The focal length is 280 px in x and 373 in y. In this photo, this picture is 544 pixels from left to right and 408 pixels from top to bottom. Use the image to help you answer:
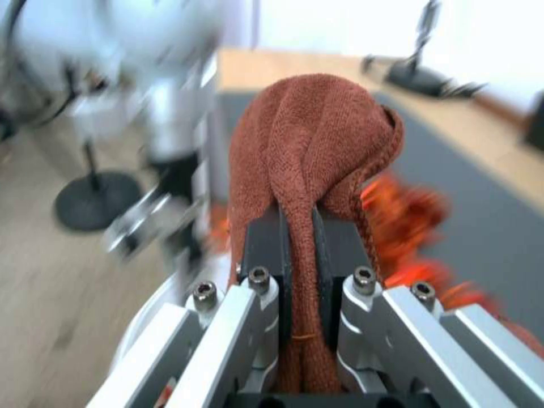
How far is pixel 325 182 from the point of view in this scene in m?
0.13

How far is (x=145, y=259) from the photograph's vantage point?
3.990 feet

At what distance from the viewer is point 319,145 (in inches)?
5.22
